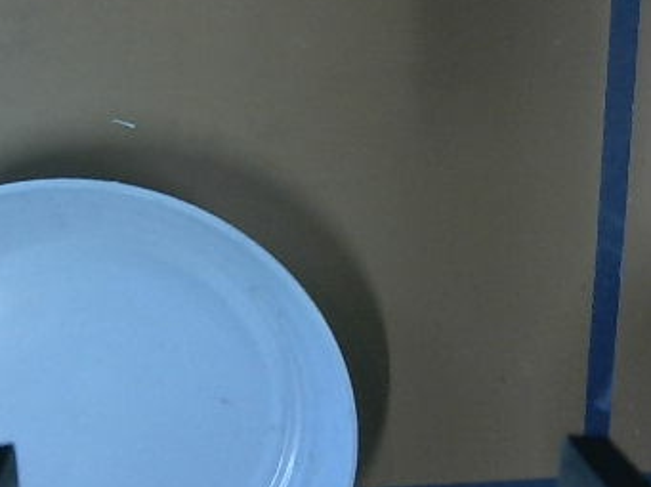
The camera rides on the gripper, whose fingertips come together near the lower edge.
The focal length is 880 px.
distance left right from fingers to the light blue plate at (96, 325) in centimetres?

5.7 centimetres to the left

How far must the end effector move forward until its tips are level with the light blue plate in centimetres?

About 16.0 centimetres

